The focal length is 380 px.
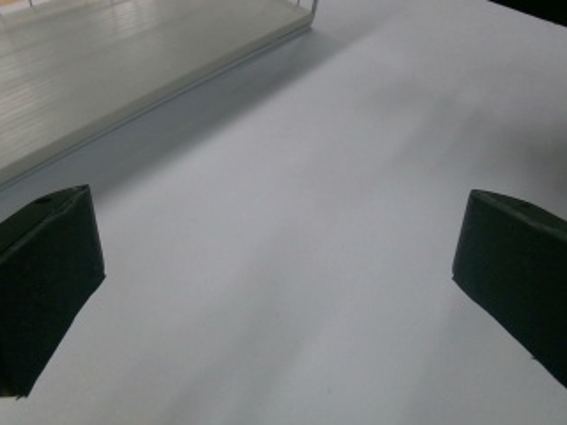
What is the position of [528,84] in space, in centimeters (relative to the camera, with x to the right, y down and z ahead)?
(21.8, -11.5, 36.0)

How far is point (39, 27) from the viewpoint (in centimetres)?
27.7

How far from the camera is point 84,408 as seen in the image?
14.3 centimetres

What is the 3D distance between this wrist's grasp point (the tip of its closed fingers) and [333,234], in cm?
11.0

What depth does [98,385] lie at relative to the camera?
0.15m

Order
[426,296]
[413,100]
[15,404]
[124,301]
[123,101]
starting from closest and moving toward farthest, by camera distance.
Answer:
[15,404] < [124,301] < [426,296] < [123,101] < [413,100]

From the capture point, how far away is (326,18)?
1.264 feet

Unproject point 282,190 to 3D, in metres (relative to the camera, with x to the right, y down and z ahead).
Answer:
(-0.001, -0.013, 0.233)

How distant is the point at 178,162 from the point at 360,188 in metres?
0.12

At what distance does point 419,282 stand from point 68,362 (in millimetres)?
172

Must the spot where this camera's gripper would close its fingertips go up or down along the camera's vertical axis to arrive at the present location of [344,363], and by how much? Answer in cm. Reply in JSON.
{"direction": "down", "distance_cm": 6.1}

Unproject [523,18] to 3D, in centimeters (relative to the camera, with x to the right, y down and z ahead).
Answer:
(26.9, -21.9, 45.3)

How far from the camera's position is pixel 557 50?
1.341 feet

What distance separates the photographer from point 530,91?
1.154ft

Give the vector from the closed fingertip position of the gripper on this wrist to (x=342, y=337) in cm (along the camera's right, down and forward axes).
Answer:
(2.7, 5.2, 6.9)

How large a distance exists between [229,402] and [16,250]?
12.2cm

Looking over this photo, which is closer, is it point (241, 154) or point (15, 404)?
point (15, 404)

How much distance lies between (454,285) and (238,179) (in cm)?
13.4

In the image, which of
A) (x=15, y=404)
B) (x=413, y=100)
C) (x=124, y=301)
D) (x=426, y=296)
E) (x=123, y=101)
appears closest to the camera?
(x=15, y=404)

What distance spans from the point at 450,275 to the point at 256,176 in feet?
0.40

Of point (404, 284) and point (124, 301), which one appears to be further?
point (404, 284)

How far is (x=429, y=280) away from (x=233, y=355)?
0.11m

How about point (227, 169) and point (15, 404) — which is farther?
point (227, 169)

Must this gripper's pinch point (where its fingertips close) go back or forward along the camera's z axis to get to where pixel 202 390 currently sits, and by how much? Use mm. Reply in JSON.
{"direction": "forward", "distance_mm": 43}

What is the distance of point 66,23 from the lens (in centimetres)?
28.4

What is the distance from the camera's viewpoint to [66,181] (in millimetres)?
210

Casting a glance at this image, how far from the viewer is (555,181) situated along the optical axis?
0.28 meters
